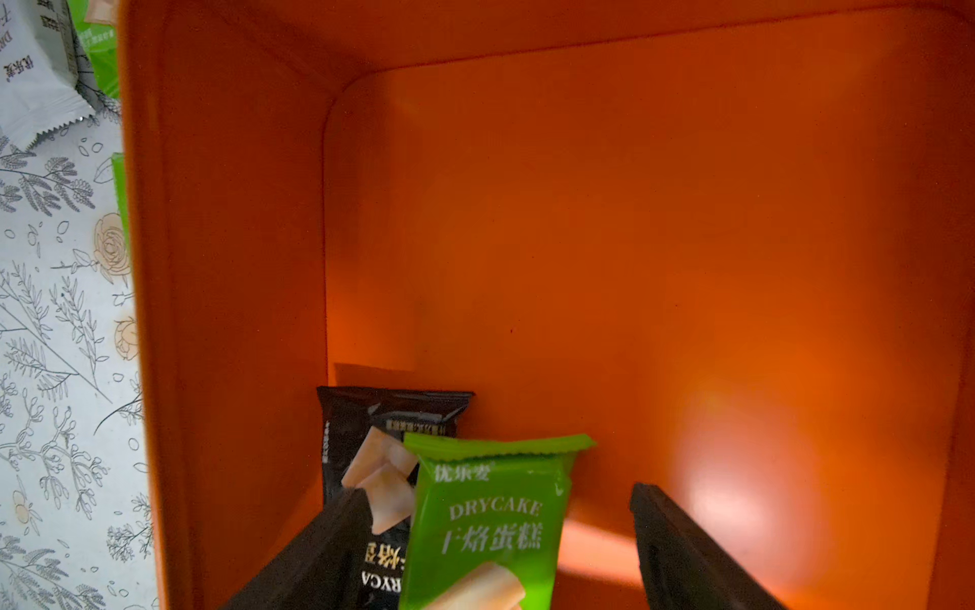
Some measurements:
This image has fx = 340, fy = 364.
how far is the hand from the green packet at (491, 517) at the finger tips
0.004 metres
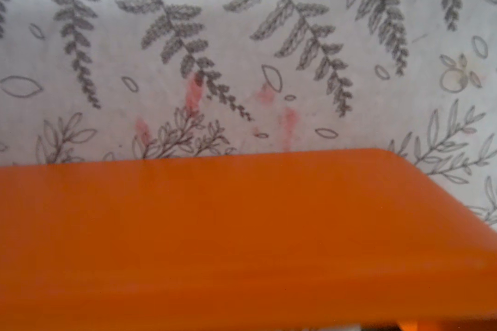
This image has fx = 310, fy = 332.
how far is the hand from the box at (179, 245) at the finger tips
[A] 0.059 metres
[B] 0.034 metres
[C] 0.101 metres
[A] 0.059 metres
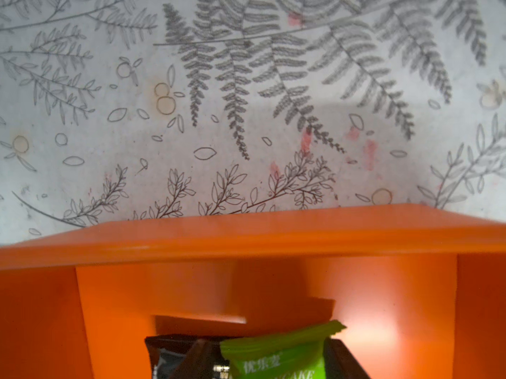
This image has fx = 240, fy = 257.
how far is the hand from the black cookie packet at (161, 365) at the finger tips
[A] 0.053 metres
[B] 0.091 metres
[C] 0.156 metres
[A] 0.053 metres
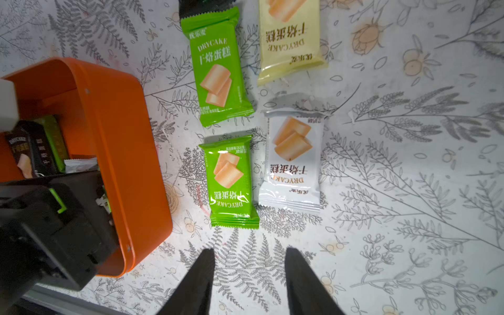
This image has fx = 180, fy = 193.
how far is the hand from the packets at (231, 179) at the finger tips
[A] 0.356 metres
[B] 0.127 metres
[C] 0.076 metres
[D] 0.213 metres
[C] 0.076 metres
